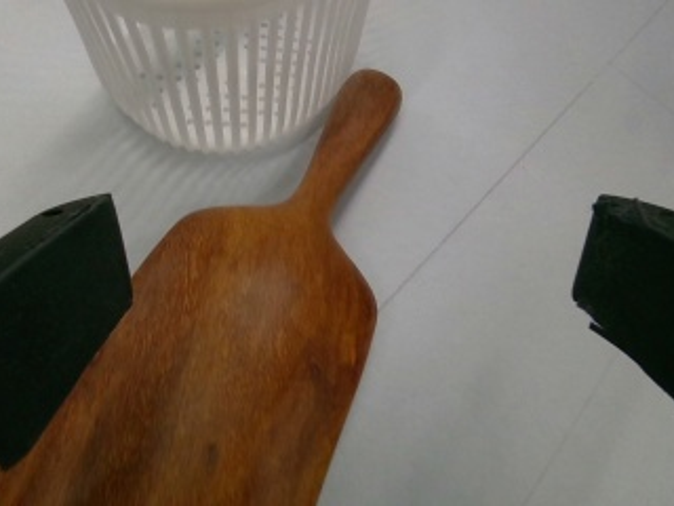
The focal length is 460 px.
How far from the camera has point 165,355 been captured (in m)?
0.13

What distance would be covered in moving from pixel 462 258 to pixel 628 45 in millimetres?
201

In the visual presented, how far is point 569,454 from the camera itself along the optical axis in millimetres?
192

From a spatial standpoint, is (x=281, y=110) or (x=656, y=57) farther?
(x=656, y=57)

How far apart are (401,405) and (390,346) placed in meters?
0.02

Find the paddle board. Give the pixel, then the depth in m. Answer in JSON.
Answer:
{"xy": [243, 348], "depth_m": 0.137}

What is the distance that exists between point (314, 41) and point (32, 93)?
137 mm

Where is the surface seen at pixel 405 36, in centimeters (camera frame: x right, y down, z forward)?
(3.9, -12.3, 26.1)

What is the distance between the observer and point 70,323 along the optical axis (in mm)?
71

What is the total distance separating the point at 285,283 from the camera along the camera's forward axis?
0.15 meters

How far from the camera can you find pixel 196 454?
121mm

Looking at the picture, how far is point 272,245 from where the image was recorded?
15.7cm

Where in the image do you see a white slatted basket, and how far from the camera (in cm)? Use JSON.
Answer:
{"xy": [217, 72], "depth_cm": 15.2}

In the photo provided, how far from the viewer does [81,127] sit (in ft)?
0.66

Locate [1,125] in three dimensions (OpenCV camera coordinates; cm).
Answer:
(-14.9, -5.6, 19.5)

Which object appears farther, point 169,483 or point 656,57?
point 656,57

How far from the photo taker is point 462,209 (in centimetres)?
22.6

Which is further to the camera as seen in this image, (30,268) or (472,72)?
(472,72)

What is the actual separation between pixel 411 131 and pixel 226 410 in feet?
0.55
